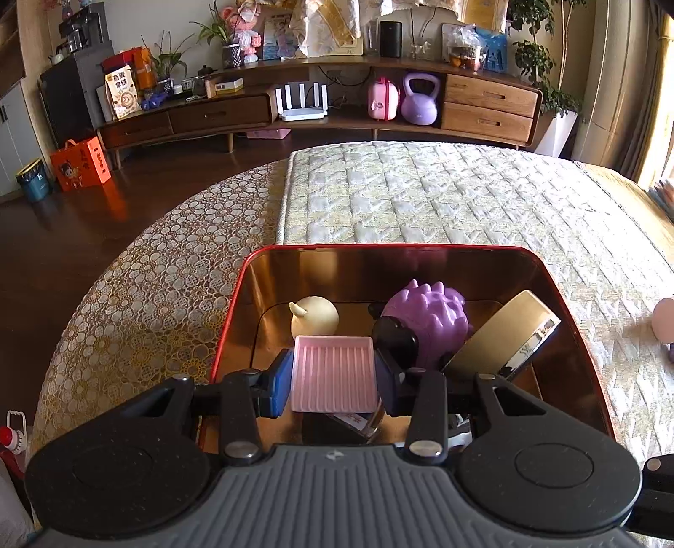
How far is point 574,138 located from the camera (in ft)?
4.318

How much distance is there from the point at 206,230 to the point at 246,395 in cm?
26.3

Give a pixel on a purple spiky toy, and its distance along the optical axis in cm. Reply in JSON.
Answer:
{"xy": [430, 324], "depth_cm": 14.4}

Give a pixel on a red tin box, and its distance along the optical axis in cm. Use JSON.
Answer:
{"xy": [551, 351], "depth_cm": 15.3}

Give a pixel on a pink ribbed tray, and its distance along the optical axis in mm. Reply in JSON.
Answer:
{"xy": [334, 373], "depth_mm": 145}

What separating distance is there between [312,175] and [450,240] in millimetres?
170

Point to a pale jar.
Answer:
(664,316)

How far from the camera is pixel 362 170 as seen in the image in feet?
1.144

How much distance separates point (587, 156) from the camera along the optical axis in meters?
1.267

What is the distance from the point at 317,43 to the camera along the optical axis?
4.217 feet

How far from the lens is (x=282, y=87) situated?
1.402 meters

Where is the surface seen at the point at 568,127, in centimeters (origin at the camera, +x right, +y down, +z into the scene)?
(129.9, -84.4, 122.3)

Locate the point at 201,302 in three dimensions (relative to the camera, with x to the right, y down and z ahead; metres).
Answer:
(-0.107, 0.017, 0.240)

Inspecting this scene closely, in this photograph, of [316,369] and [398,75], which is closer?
[316,369]

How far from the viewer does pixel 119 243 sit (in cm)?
111.9

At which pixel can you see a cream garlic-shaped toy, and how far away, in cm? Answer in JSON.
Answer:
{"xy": [314, 314], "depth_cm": 18.0}

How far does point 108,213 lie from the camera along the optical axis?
1282 mm

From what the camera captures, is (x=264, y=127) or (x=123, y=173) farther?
(x=123, y=173)

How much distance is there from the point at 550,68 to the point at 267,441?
6.363 feet

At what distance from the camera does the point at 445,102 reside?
49.66 inches

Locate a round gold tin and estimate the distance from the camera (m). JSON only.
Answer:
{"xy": [501, 337], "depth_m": 0.110}

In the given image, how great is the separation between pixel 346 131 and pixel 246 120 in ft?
1.848

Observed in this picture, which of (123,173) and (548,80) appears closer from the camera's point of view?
(548,80)
